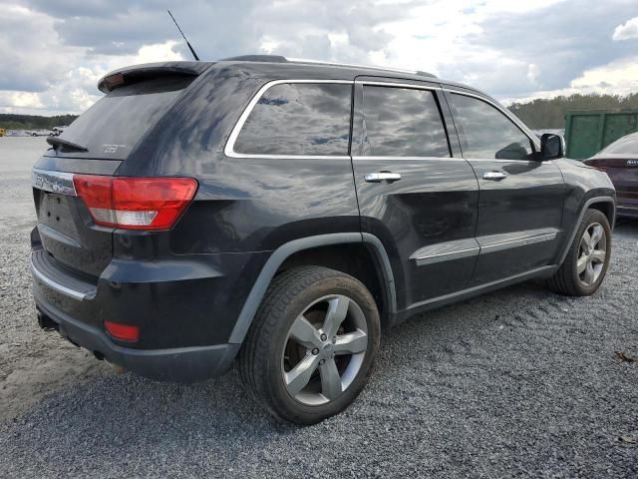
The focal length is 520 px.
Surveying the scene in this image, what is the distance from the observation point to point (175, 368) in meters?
2.31

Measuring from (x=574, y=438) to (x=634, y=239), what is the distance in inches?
224

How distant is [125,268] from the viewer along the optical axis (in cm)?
218

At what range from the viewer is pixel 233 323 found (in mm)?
2357

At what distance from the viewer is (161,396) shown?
3.01m

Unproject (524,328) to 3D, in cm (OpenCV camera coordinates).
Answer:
(156, 67, 392)

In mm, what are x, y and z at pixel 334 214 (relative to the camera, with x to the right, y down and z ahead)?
(77, -127, 2596)

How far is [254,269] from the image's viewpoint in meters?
2.35

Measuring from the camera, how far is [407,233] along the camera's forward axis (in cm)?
296

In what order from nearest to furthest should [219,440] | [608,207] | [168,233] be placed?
[168,233], [219,440], [608,207]

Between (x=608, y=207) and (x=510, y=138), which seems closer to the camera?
(x=510, y=138)

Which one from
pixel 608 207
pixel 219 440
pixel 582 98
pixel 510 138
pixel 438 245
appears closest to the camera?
pixel 219 440

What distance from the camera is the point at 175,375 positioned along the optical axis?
233 centimetres

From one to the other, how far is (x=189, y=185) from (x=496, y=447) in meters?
1.86

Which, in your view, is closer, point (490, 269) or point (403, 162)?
point (403, 162)

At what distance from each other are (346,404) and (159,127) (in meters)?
1.71

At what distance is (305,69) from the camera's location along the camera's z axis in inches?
108

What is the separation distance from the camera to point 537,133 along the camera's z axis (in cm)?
418

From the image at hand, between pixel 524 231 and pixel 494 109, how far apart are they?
3.03 ft

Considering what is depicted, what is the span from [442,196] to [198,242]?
5.23 feet

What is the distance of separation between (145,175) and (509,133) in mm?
2810

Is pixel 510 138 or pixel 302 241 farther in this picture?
pixel 510 138

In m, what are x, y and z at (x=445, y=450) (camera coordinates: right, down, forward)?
(0.59, 0.99, 2.44)
